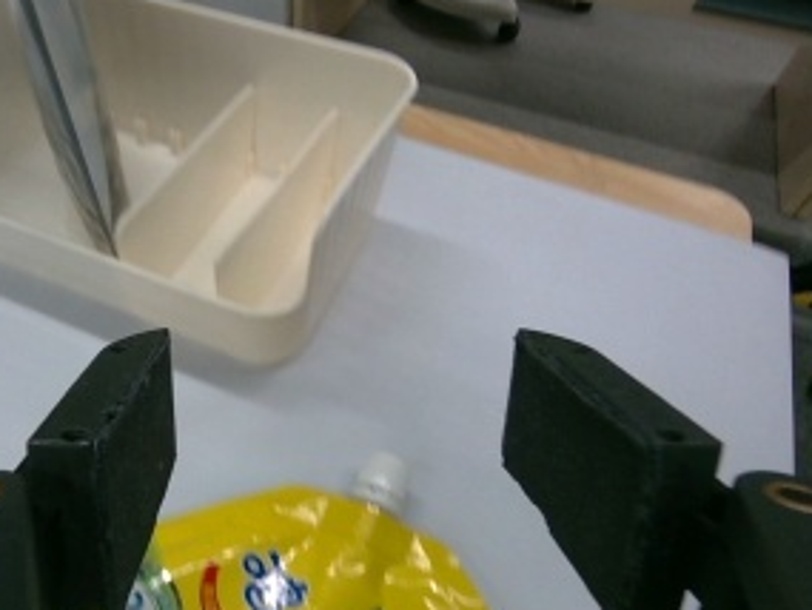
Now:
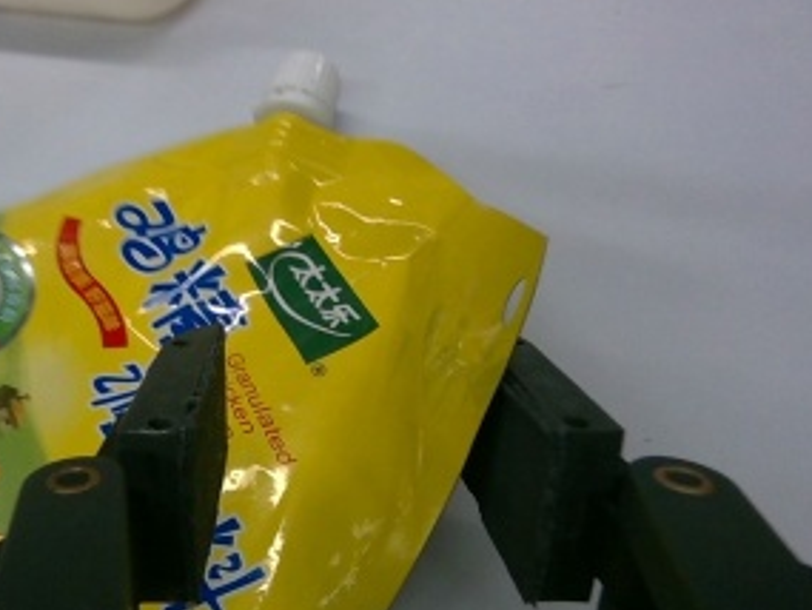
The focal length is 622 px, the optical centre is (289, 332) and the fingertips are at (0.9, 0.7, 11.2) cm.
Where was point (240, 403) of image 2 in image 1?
out of view
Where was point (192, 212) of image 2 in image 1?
[297, 569]
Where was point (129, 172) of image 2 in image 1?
[252, 517]
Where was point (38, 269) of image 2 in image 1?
[186, 605]
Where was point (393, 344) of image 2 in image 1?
out of view
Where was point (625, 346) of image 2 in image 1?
out of view
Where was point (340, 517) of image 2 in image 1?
out of view
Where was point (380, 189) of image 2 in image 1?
[431, 582]
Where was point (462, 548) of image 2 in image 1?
out of view
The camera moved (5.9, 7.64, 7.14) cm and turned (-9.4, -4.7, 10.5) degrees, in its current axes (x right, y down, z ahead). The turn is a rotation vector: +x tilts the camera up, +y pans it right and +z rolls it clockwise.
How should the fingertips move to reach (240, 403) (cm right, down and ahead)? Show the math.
Same point in image 1: out of view, so can't triangulate
Estimated depth ≈ 13.8 cm
Right of the camera = (x − centre x) × depth ÷ focal length = (240 − 289) × 13.8 ÷ 622 = -1.1 cm
Down from the camera = (y − centre y) × depth ÷ focal length = (403 − 332) × 13.8 ÷ 622 = 1.6 cm
Offset = (right, down, depth) − fingertips = (-1.1, 1.6, 13.8) − (0.9, 0.7, 11.2) = (-2.0, 0.9, 2.6) cm
If I closed now, would that point be between the fingertips? no
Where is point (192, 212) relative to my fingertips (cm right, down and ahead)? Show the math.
Same point in image 1: (297, 569)
Lens distortion: small
Without the rotation = (297, 569) rotated by (9.4, 4.7, -10.5) degrees = (379, 450)
Shift in y = 450 − 212 = 238 px
Pixels from centre = 450 − 332 = 118 px
Depth = (focal length × move down − pixels from centre × move ahead) ÷ shift = (622 × 7.64 − 118 × 7.14) ÷ 238 = (4752.08 − 842.52) ÷ 238 = 3909.56 ÷ 238 = 16.4 cm
Right of the camera = (x − centre x) × depth ÷ focal length = (192 − 289) × 16.4 ÷ 622 = -2.6 cm
Down from the camera = (y − centre y) × depth ÷ focal length = (212 − 332) × 16.4 ÷ 622 = -3.2 cm
Offset = (right, down, depth) − fingertips = (-2.6, -3.2, 16.4) − (0.9, 0.7, 11.2) = (-3.5, -3.9, 5.2) cm
If I closed now, would that point be between the fingertips? no
